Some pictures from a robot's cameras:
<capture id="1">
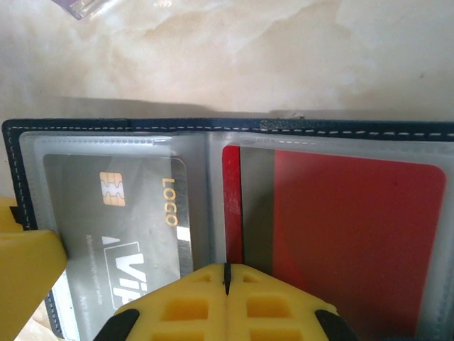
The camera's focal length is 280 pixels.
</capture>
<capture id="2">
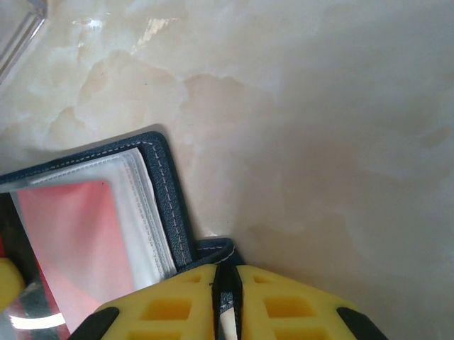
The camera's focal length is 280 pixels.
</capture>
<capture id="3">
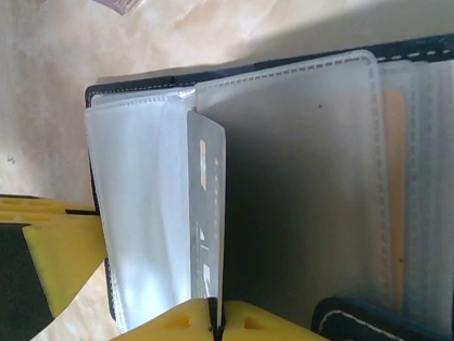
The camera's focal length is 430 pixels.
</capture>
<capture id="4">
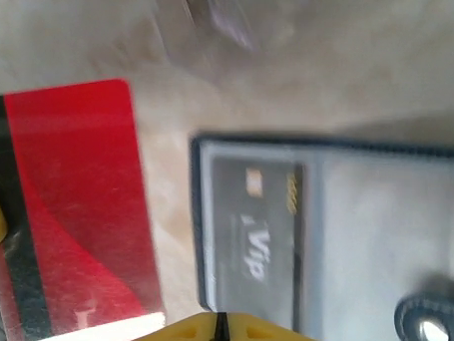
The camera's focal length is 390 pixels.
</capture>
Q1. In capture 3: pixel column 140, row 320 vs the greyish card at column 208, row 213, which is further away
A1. pixel column 140, row 320

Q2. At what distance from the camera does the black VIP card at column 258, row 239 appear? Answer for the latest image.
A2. 18.4 centimeters

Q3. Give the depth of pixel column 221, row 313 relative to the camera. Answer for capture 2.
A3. 10.0 centimeters

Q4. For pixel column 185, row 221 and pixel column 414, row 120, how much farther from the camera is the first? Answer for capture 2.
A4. 3.2 centimeters

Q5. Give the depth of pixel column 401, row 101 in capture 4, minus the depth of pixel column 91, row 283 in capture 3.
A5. -6.7 centimeters

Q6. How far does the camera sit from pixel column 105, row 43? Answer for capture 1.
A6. 9.6 centimeters

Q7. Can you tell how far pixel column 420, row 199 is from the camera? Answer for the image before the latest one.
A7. 8.2 centimeters

